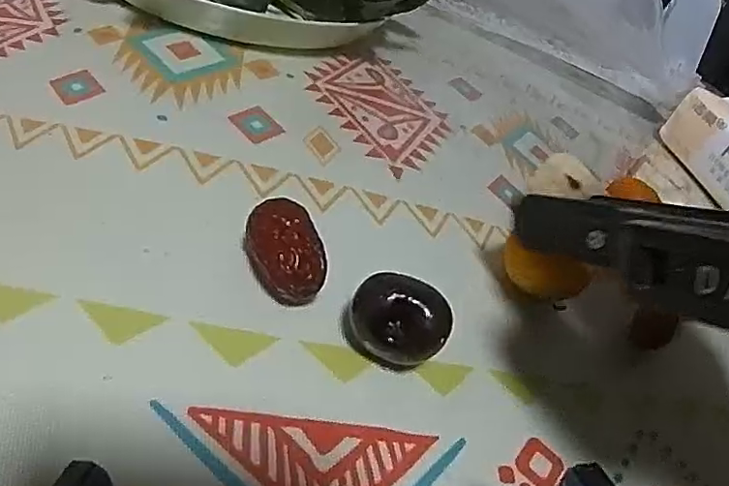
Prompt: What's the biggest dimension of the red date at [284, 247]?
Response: 32 mm.

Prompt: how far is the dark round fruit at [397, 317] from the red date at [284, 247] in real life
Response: 36 mm.

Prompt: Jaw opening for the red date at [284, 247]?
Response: 21 mm.

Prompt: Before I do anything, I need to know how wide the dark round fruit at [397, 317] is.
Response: 28 mm.

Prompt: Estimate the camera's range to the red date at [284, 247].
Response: 162 mm.

